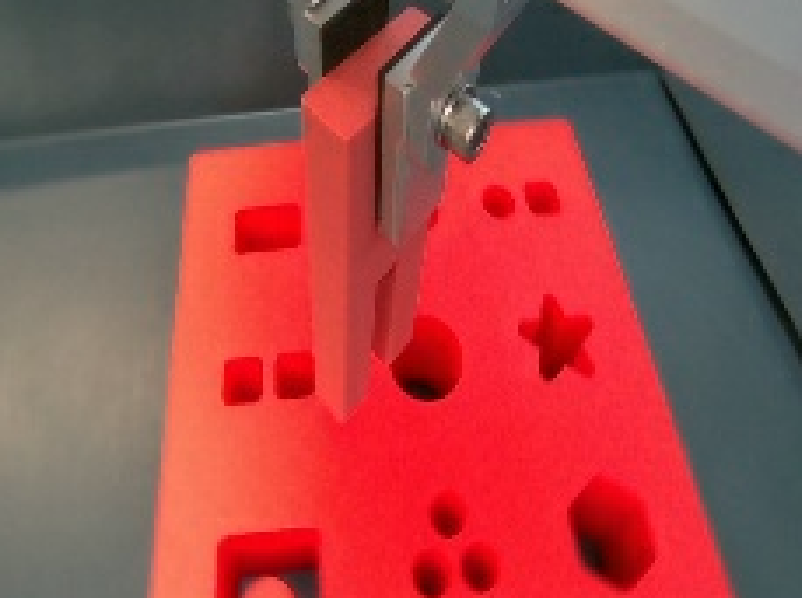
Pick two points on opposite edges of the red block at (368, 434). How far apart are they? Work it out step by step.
True size ≈ 22.6 cm
Edges: (166, 452), (668, 409)
Size in pixels = √((668 - 166)² + (452 - 409)²) = 504 px
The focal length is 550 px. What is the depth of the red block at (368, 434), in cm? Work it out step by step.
Depth = focal length · true size / size in pixels = 550 · 22.6 / 504 = 24.7 cm
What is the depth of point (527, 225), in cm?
29.4
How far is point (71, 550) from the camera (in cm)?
27.0
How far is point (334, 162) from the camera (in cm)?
12.4
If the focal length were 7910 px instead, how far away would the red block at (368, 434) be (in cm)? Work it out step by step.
Depth = focal length · true size / size in pixels = 7910 · 22.6 / 504 = 354.7 cm
